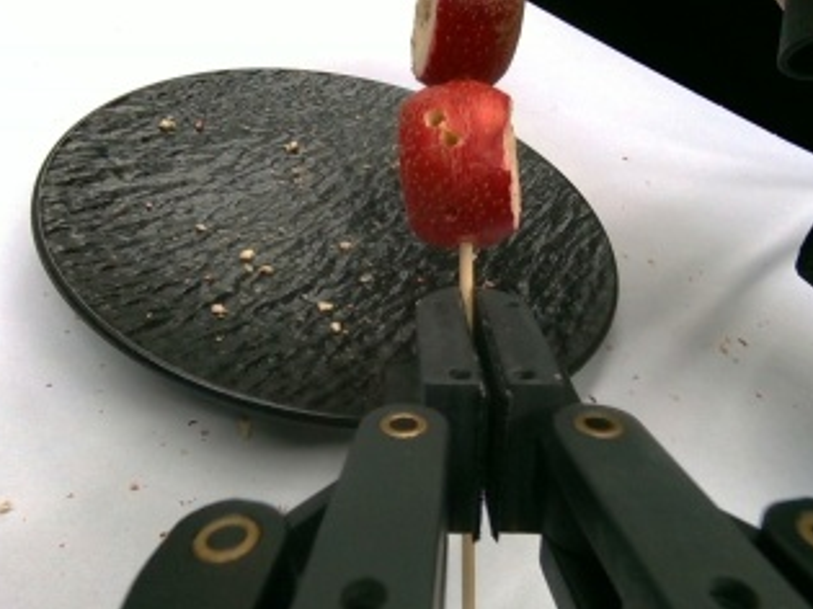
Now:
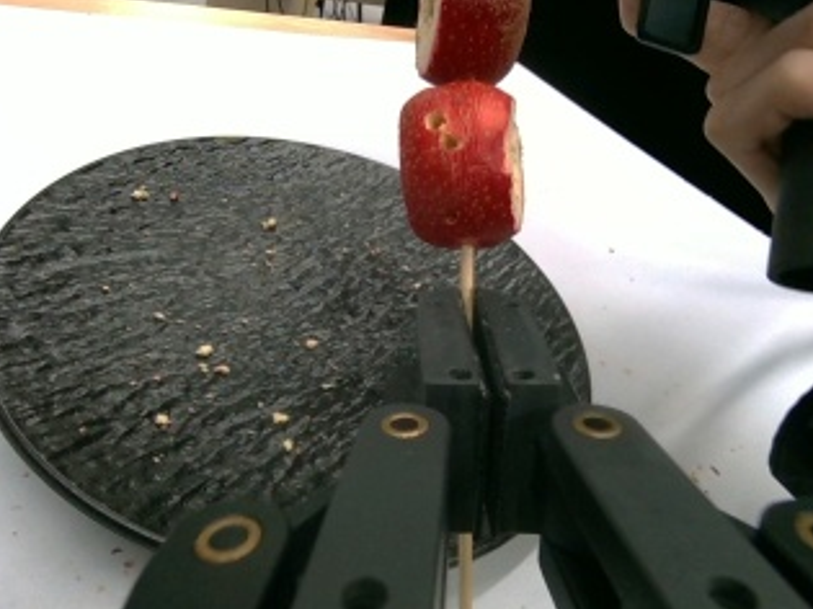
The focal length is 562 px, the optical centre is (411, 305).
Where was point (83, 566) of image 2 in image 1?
[165, 435]
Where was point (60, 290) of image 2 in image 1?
[109, 206]
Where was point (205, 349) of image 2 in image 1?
[247, 253]
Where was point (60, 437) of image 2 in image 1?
[132, 319]
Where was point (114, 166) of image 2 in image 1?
[140, 100]
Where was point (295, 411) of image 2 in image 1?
[338, 301]
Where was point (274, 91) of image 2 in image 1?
[279, 34]
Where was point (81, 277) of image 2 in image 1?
[125, 196]
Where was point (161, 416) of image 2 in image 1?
[217, 306]
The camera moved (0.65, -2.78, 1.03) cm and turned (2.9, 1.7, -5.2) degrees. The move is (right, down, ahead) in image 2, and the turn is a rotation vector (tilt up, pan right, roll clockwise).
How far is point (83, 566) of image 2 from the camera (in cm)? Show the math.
In image 1: (165, 435)
Lens distortion: small
With the camera's turn undone = (165, 435) rotated by (-2.9, -1.7, 5.2) degrees = (129, 443)
Shift in y = 443 - 566 = -123 px
Pixels from centre = 443 - 305 = 138 px
Depth = (focal length * move down - pixels from centre * move ahead) / shift = (562 * (-2.78) - 138 * 1.03) / (-123) = (-1562.36 - 142.14) / (-123) = -1704.5 / (-123) = 13.9 cm
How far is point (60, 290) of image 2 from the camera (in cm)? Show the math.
In image 1: (109, 206)
Lens distortion: small
With the camera's turn undone = (109, 206) rotated by (-2.9, -1.7, 5.2) degrees = (99, 206)
Shift in y = 206 - 290 = -84 px
Pixels from centre = 206 - 305 = -99 px
Depth = (focal length * move down - pixels from centre * move ahead) / shift = (562 * (-2.78) - (-99) * 1.03) / (-84) = (-1562.36 - (-101.97)) / (-84) = -1460.39 / (-84) = 17.4 cm
